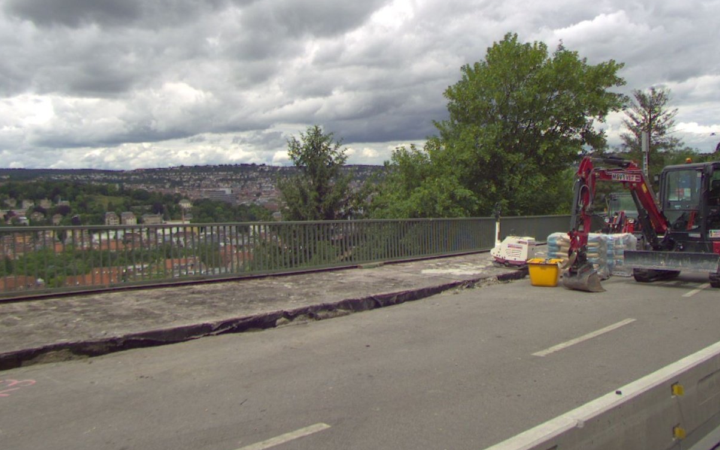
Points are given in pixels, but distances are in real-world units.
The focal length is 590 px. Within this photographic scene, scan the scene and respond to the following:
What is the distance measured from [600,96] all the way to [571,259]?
15.2m

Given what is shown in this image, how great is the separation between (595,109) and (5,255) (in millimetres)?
22446

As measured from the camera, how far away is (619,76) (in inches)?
1041

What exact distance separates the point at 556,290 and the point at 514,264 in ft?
11.5

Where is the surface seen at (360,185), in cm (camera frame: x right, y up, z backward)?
(1, 201, -3170)

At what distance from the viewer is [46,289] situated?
29.0 ft

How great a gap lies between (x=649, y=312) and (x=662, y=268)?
16.9ft

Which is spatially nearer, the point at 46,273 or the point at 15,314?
the point at 15,314

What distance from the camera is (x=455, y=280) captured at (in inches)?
471

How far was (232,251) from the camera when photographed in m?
11.2

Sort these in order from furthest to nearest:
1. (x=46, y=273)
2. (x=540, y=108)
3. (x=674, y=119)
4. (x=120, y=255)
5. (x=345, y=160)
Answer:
1. (x=674, y=119)
2. (x=345, y=160)
3. (x=540, y=108)
4. (x=120, y=255)
5. (x=46, y=273)

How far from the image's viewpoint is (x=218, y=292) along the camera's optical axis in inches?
381

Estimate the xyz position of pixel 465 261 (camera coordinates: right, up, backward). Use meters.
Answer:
(2.68, -0.89, -15.28)

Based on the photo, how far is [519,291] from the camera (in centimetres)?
1114

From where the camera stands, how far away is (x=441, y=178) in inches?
924

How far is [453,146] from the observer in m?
26.3

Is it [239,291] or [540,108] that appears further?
[540,108]

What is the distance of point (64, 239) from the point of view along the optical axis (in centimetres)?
896

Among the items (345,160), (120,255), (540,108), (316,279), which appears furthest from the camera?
(345,160)

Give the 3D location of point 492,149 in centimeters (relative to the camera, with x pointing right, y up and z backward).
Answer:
(548, 301, -2482)

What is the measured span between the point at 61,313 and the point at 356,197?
80.3 feet

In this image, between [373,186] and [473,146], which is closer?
[473,146]

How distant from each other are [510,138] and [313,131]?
10976 mm
